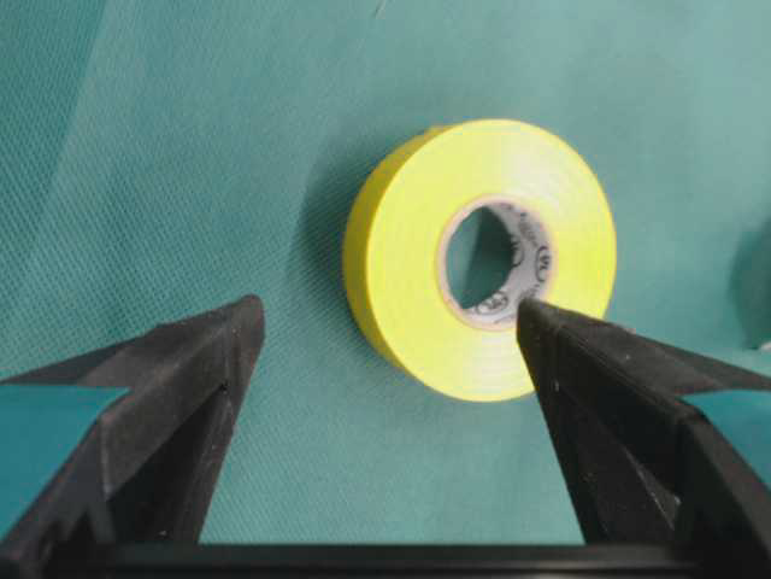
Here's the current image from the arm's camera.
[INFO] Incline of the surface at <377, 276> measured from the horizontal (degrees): 3 degrees
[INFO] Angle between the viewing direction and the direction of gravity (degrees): 25 degrees
